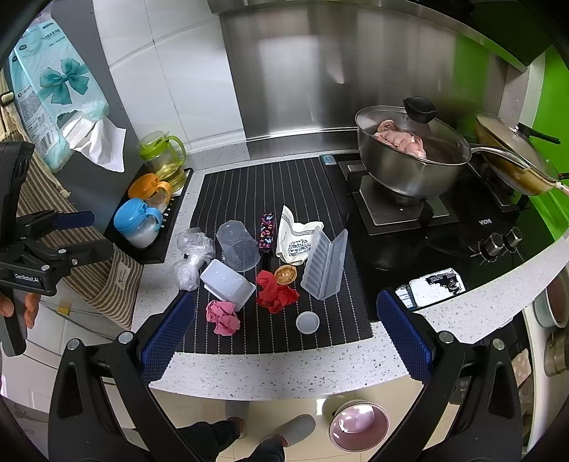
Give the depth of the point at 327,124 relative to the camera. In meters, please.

Looks like 0.506m.

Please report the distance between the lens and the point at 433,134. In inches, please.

12.7in or so.

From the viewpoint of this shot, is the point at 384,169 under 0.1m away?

nope

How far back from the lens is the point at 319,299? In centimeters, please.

Around 31.1cm.

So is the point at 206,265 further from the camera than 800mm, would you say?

nope

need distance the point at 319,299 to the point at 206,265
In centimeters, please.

It comes to 20.2cm.

